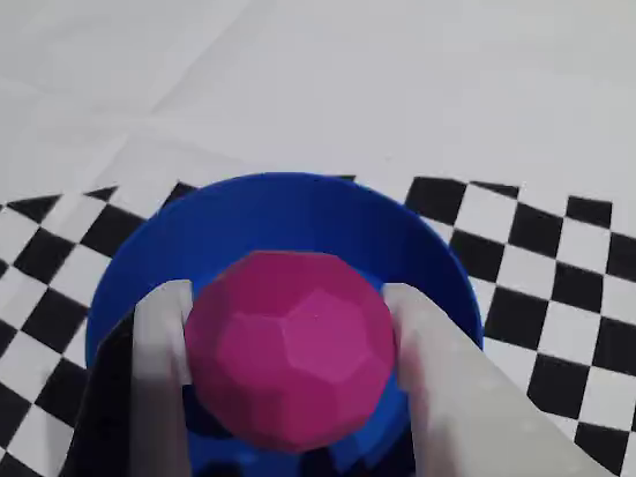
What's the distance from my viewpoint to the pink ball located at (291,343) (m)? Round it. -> It's about 0.10 metres away.
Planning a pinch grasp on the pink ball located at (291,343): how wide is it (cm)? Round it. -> It measures about 4 centimetres.
